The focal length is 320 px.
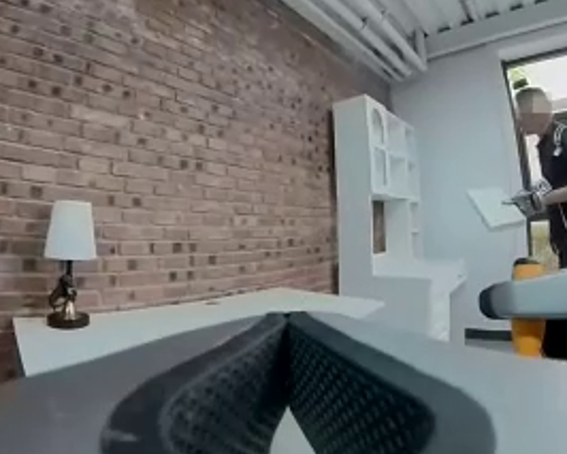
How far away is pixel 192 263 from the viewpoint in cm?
142.2

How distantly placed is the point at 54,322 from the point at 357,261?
5.513 feet

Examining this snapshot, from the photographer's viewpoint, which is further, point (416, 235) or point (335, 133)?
point (416, 235)

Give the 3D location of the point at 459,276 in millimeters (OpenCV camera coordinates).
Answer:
(1342, 417, 2337)

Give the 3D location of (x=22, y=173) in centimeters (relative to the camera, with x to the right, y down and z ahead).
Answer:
(-86.7, -13.9, 88.8)

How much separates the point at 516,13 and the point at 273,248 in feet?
10.659

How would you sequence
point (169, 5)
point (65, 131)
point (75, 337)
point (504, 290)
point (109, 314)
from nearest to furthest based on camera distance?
1. point (504, 290)
2. point (75, 337)
3. point (65, 131)
4. point (109, 314)
5. point (169, 5)

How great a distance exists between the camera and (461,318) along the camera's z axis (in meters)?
2.728

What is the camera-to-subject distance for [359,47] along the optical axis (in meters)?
2.490

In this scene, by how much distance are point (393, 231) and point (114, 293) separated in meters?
2.258

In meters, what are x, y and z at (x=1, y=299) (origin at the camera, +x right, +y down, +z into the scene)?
(-0.892, 0.274, 0.854)

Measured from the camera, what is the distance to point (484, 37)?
2536 mm

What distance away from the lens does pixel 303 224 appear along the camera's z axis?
2.028 metres

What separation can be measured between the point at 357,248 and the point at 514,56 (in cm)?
279.6

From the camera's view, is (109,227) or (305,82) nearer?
(109,227)

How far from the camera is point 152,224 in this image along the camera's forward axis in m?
1.269

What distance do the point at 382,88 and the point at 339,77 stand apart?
3.131 ft

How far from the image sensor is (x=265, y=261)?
1767 mm

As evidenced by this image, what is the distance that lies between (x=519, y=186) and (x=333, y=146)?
1880mm

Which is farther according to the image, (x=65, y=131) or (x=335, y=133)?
(x=335, y=133)

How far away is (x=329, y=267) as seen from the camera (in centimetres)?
223.0

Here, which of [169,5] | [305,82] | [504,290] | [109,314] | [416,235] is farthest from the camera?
[416,235]

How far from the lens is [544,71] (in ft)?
8.282
